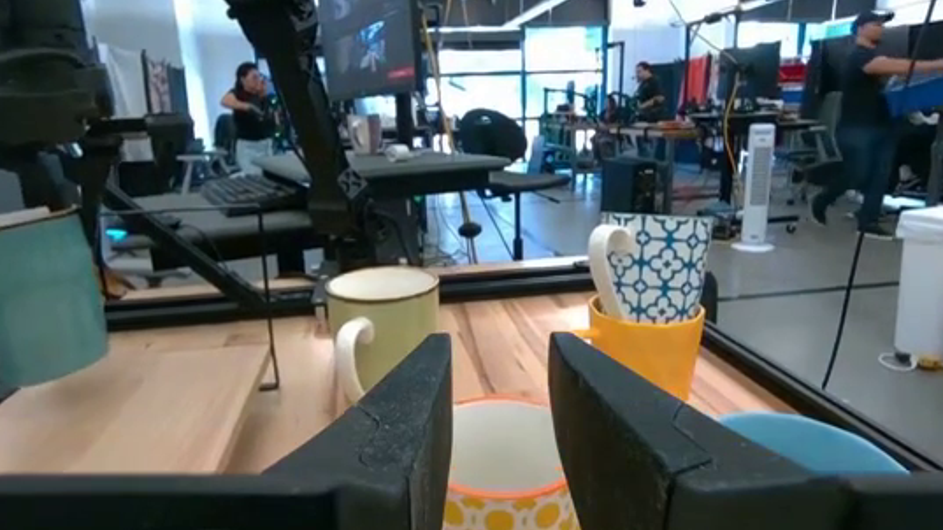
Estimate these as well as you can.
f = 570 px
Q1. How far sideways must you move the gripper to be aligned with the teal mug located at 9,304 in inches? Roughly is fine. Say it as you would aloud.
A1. Left: thirteen inches

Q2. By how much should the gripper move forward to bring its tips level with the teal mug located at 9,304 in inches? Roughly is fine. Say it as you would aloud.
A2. Ten inches

